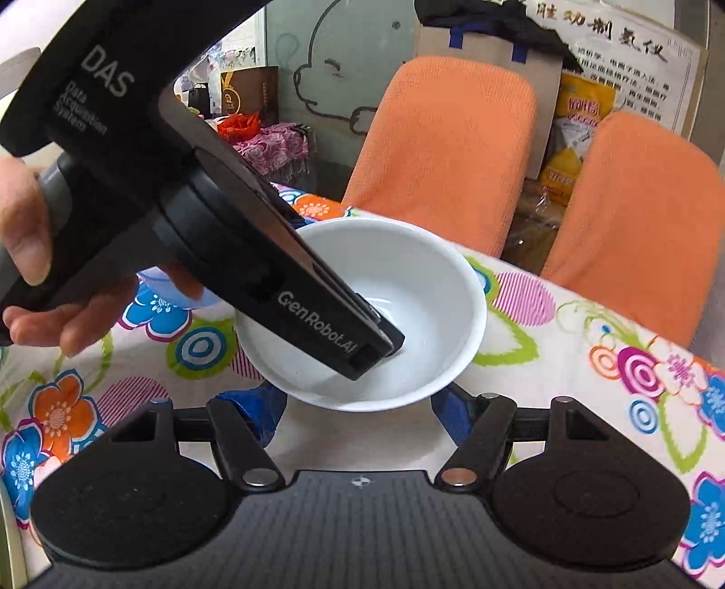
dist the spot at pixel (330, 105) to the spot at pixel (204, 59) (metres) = 1.038
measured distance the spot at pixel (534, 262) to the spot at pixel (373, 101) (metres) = 0.893
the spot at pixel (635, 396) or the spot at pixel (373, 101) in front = spot at pixel (635, 396)
